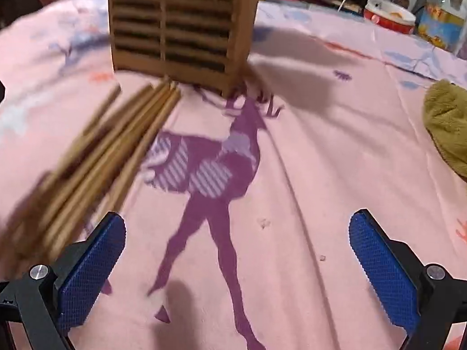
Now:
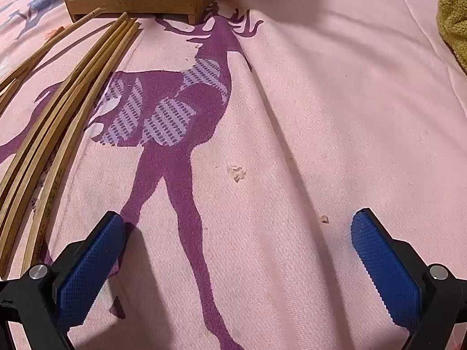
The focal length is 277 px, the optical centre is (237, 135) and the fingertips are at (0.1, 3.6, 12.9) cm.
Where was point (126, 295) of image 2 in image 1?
[172, 305]
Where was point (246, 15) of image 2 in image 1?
[270, 99]
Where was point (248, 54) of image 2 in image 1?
[272, 132]
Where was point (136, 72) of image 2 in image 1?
[181, 134]
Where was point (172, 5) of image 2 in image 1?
[210, 79]
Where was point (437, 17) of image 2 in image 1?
[422, 109]
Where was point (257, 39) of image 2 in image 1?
[278, 121]
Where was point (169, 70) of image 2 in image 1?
[209, 137]
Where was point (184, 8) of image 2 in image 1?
[219, 84]
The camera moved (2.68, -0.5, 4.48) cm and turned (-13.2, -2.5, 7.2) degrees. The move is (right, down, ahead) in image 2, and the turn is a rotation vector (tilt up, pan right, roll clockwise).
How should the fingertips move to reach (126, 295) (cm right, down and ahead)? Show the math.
In image 1: (172, 305)
Lens distortion: too large to triangulate
Depth ≈ 9.1 cm
Right of the camera ≈ -4.4 cm
Down from the camera ≈ 6.4 cm
From the fingertips = (right, down, depth) − fingertips = (-4.4, 6.4, 9.1) − (0.1, 3.6, 12.9) = (-4.5, 2.8, -3.8) cm
Would closing now pinch that exact spot? maybe
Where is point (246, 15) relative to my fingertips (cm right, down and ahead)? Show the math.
In image 1: (270, 99)
Lens distortion: small
Corrected for the turn = (270, 99) rotated by (13.2, 2.5, -7.2) degrees = (275, 26)
Shift in x = 275 − 246 = 29 px
Pixels from centre = 275 − 237 = 38 px
Depth = (focal length × move right − pixels from centre × move ahead) / shift = (277 × 2.68 − 38 × 4.48) / 29 = (742.36 − 170.24) / 29 = 572.12 / 29 = 19.7 cm
Right of the camera ≈ 0.7 cm
Down from the camera ≈ -9.1 cm
From the fingertips = (right, down, depth) − fingertips = (0.7, -9.1, 19.7) − (0.1, 3.6, 12.9) = (0.6, -12.7, 6.8) cm
Would closing now pinch that exact spot? no
